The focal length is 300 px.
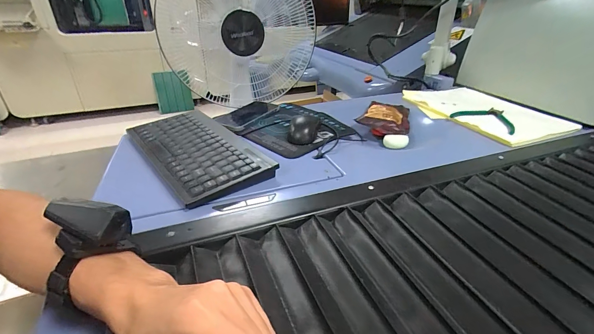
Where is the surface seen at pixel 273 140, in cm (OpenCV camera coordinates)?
(-4.5, -5.1, 57.9)

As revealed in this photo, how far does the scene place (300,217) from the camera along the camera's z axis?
392mm

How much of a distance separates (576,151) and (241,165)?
24.28 inches

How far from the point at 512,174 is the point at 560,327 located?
0.958 feet

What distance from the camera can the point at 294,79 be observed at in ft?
3.430

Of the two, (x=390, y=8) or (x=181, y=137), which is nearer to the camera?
(x=181, y=137)

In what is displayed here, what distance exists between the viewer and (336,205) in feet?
1.359

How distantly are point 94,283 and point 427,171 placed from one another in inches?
18.12

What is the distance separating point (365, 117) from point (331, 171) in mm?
239

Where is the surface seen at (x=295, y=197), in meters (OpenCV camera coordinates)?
(-0.002, 0.043, 0.429)

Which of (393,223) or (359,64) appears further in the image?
(359,64)

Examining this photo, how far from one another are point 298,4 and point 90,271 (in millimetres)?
1031

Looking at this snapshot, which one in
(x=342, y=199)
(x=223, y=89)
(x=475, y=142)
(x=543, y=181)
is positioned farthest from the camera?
(x=223, y=89)

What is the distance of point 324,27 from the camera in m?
2.229

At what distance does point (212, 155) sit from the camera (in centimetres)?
47.2

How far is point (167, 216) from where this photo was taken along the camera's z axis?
381 mm

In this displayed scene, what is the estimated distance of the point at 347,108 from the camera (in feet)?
2.604

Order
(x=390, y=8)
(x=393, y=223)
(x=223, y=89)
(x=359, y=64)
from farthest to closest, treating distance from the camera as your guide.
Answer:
(x=390, y=8) → (x=359, y=64) → (x=223, y=89) → (x=393, y=223)

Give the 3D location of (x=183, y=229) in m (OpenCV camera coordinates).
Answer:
(-0.136, 0.074, 0.360)

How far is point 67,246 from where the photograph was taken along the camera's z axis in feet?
0.800

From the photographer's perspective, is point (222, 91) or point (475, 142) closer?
point (475, 142)

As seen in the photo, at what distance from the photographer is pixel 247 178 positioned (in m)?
0.430

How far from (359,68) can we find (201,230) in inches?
59.09
